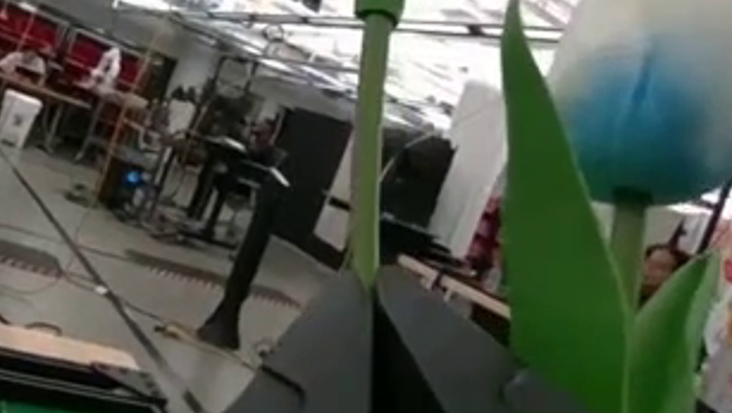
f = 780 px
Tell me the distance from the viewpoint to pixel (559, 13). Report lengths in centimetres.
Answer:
505.1 centimetres
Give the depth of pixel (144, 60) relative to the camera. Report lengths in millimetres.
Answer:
4999 millimetres
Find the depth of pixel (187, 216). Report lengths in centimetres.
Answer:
512.8 centimetres
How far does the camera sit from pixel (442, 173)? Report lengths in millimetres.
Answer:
4141 millimetres
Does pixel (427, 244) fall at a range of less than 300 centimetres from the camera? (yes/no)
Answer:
No
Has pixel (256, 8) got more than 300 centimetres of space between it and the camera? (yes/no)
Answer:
Yes
